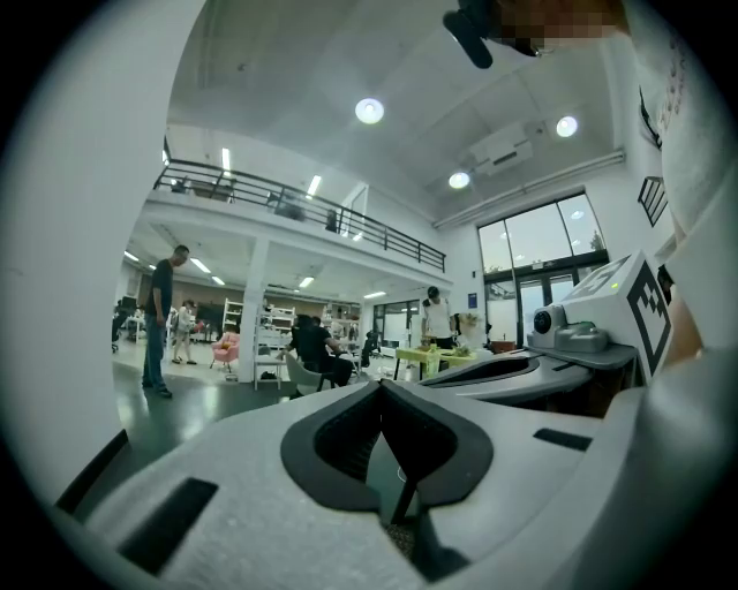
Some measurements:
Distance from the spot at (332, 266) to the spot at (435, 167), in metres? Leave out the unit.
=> 3.951
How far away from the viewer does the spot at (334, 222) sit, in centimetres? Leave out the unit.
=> 381.0
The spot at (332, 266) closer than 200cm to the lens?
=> No.
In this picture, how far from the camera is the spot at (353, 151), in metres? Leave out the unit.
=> 3.665
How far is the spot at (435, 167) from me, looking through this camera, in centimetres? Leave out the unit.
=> 409.2
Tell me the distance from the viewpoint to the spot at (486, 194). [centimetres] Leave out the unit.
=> 451.5
